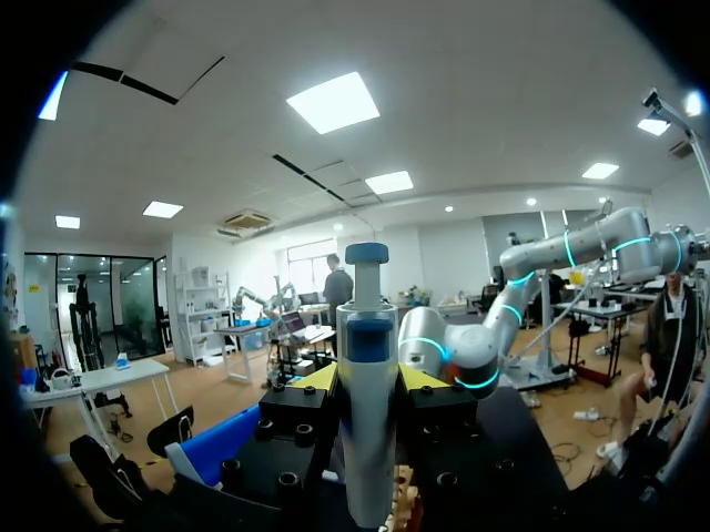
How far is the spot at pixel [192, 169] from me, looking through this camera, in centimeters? 186.3
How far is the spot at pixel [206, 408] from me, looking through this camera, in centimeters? 185.1
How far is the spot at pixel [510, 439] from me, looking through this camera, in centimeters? 42.0
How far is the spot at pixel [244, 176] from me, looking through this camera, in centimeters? 238.6
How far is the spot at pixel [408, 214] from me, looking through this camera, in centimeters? 461.8
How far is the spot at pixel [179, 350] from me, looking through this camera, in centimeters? 339.0
